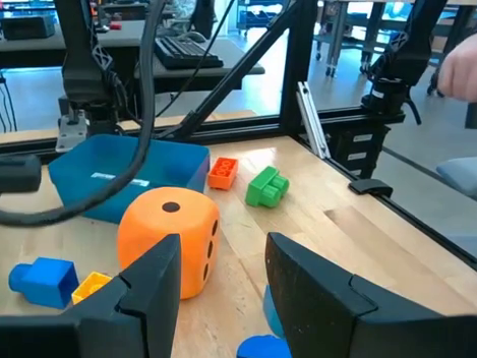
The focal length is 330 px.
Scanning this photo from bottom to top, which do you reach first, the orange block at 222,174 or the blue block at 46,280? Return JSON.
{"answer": "the blue block"}
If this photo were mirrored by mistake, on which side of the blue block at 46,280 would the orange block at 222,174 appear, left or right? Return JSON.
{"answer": "left"}
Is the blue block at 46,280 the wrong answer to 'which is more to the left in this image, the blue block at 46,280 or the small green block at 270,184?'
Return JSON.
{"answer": "no"}
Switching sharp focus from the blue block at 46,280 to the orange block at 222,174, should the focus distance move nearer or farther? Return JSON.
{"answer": "farther"}
